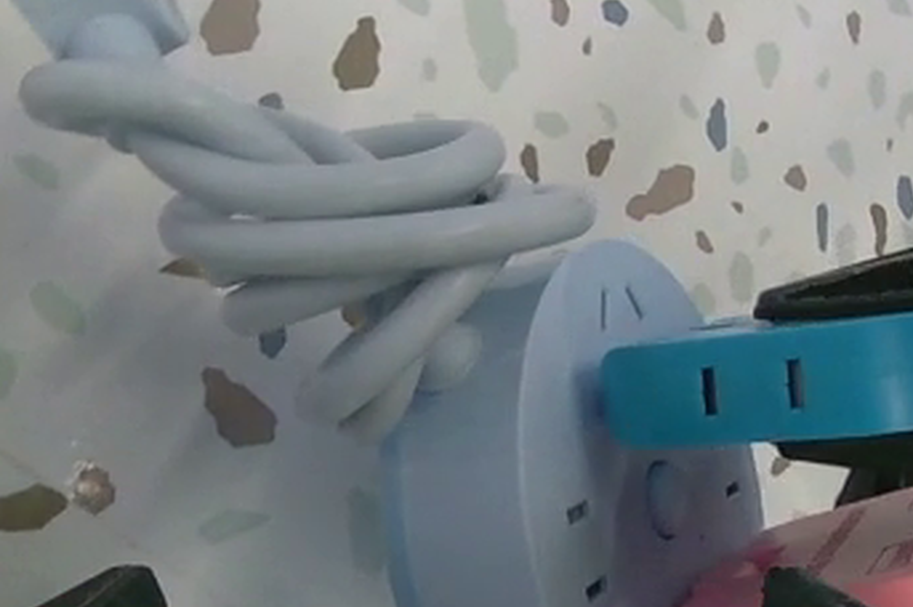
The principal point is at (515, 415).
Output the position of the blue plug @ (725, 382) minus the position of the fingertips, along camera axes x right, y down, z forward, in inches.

(1.5, -1.2, 0.1)

